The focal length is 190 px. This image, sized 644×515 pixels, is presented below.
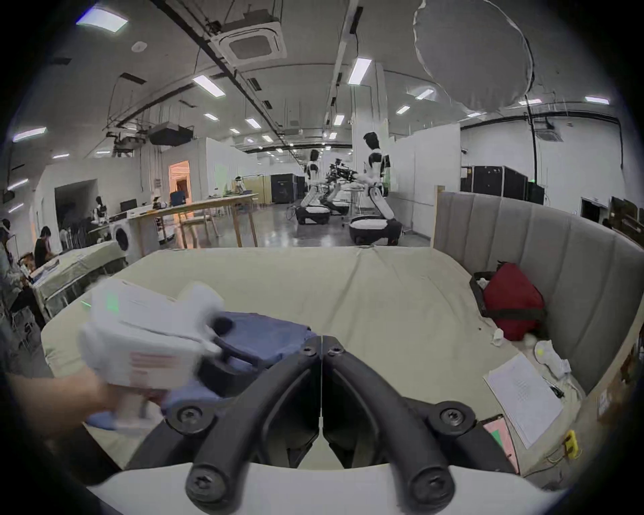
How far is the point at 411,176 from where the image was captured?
9.436 feet

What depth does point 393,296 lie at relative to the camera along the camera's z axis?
1.900 feet

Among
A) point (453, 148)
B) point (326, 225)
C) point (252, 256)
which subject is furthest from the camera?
point (326, 225)

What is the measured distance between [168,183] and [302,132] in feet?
19.955

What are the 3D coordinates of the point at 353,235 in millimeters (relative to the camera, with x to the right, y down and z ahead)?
(428, -308, 2541)

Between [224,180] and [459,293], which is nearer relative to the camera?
[459,293]

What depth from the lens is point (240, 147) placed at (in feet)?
23.187

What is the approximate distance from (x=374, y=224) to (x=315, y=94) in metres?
6.830

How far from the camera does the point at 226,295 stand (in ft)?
1.949

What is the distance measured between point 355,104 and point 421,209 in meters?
4.310

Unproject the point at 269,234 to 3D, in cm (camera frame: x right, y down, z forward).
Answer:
(-96.2, -42.6, 336.6)

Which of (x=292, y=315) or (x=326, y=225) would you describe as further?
(x=326, y=225)

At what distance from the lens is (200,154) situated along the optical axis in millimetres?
5336

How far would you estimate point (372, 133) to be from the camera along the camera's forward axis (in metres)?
2.119

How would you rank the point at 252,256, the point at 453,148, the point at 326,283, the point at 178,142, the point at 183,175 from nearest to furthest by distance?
the point at 326,283 < the point at 252,256 < the point at 453,148 < the point at 178,142 < the point at 183,175

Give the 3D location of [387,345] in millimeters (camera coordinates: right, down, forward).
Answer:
(150, 201, 391)

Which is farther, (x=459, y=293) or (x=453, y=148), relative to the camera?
(x=453, y=148)

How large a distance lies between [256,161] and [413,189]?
6.850 metres

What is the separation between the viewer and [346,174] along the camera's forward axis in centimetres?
219.3

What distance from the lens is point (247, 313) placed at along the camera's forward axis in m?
0.493

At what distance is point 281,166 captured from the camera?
7398 mm

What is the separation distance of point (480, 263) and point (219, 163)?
821.8 cm

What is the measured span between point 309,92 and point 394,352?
329.18 inches
